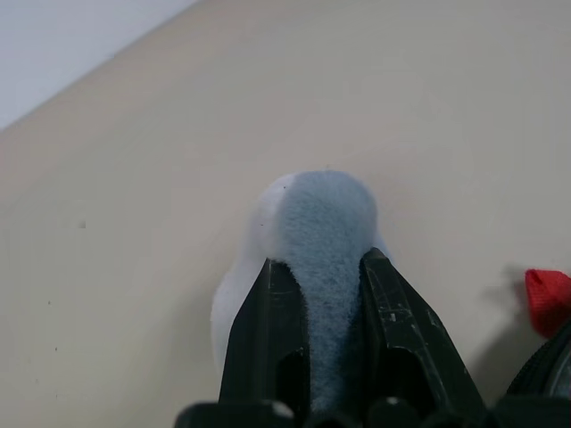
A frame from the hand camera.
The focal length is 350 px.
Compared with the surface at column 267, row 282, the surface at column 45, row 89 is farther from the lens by 37.5 centimeters.
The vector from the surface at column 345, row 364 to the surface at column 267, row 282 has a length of 2.3 centimeters.
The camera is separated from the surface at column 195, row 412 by 5.0 centimeters.
